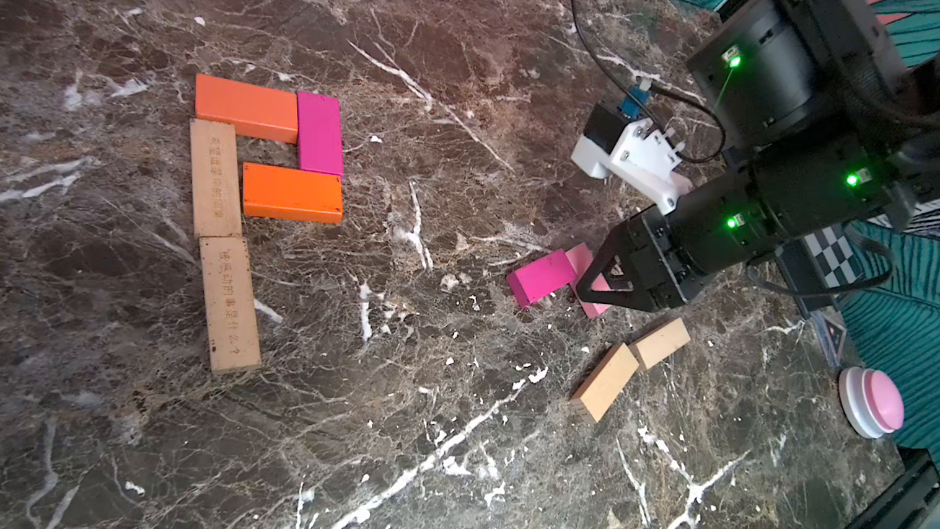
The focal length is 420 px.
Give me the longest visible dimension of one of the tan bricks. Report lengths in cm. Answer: Probably 7.3 centimetres.
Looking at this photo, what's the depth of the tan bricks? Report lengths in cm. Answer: Maybe 25.7 centimetres.
